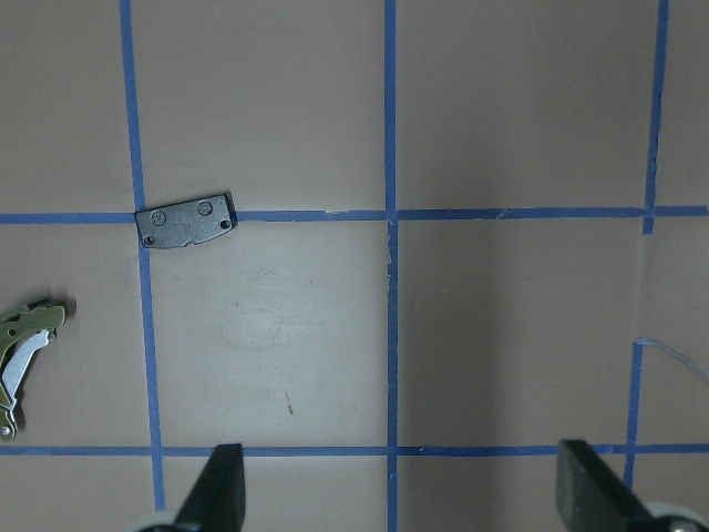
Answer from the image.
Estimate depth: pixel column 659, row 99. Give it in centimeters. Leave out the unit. 46.8
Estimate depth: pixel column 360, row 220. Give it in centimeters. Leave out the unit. 48.7
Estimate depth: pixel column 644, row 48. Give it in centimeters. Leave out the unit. 46.1
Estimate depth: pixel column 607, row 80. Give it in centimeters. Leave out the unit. 46.6
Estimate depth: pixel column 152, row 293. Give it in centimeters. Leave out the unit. 50.1
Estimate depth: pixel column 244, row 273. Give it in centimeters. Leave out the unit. 49.7
